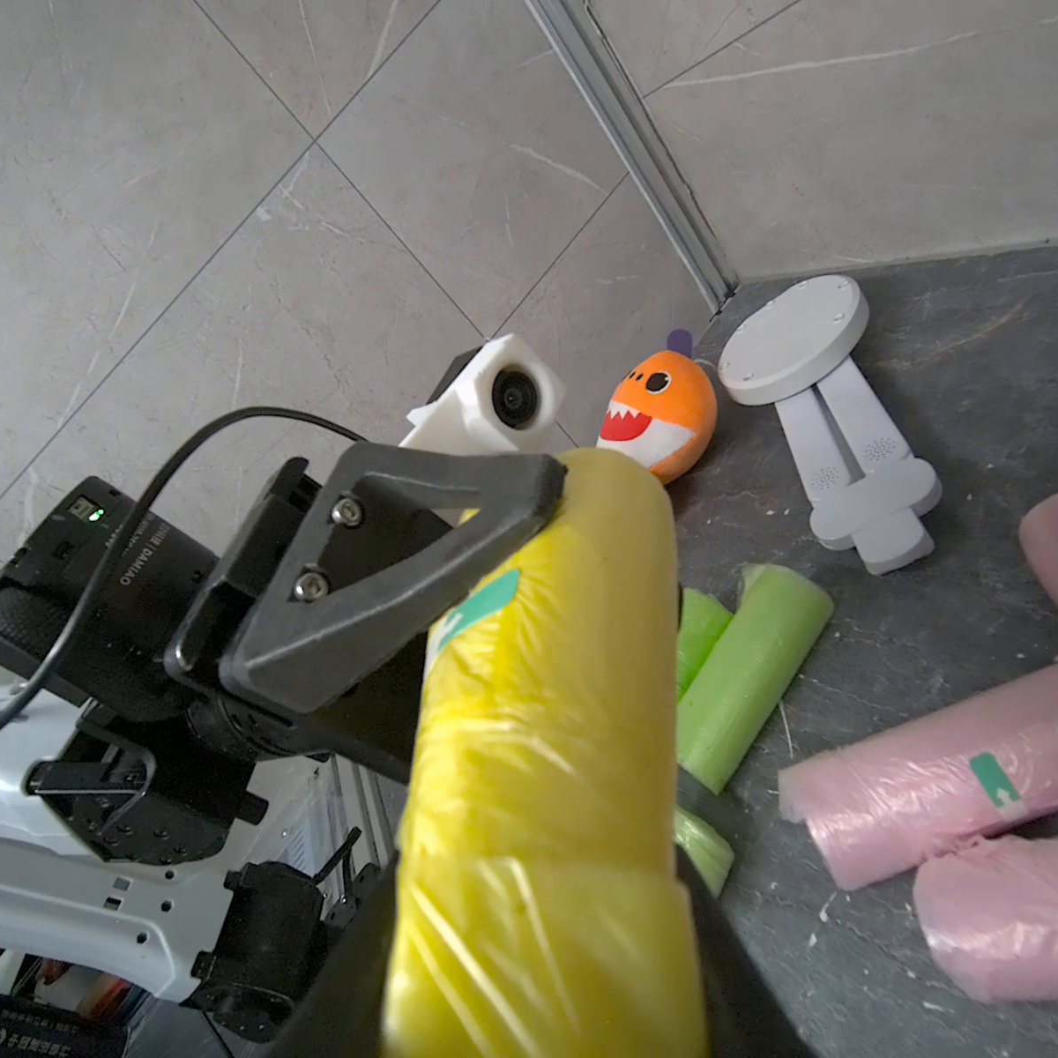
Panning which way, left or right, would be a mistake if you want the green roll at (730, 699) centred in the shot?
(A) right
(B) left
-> (B) left
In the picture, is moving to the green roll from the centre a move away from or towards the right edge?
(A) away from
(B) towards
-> (B) towards
